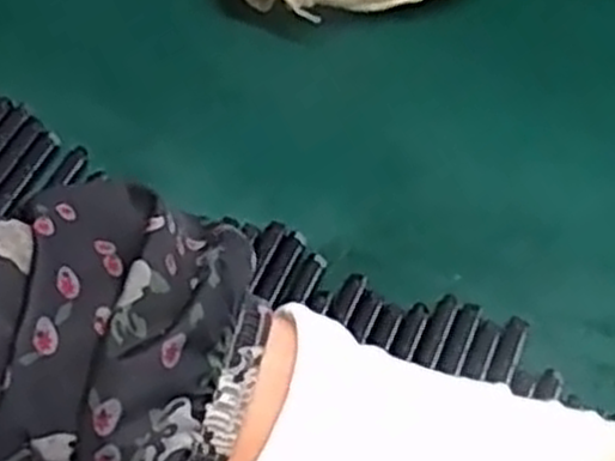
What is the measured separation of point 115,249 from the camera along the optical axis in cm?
24.8

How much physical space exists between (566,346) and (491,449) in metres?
0.065

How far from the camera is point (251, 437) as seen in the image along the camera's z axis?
0.783ft

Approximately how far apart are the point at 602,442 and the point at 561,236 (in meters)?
0.085

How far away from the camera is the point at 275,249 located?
1.081 feet

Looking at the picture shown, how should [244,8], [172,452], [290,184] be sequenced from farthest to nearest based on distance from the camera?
[244,8]
[290,184]
[172,452]

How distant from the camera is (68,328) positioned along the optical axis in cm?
22.8

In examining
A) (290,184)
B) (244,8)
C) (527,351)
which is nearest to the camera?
(527,351)

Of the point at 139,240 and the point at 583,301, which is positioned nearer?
the point at 139,240

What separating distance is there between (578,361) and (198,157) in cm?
15.3

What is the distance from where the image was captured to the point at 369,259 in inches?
13.28

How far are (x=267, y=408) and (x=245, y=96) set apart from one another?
0.559ft

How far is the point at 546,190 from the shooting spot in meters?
0.360

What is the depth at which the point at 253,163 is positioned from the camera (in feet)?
1.174

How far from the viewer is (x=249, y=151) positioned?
36.1 centimetres

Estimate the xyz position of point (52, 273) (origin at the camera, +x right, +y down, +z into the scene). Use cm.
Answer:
(-6.4, 1.1, 23.2)

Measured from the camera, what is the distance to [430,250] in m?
0.342

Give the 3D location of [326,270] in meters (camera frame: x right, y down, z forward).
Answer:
(0.006, 0.014, 0.331)

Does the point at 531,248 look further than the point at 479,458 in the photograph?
Yes

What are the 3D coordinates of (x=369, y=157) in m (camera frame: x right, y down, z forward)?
(0.024, -0.028, 0.363)

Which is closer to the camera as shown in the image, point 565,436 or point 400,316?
point 565,436

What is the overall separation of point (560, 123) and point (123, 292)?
0.214 metres

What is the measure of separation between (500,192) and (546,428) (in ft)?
0.333
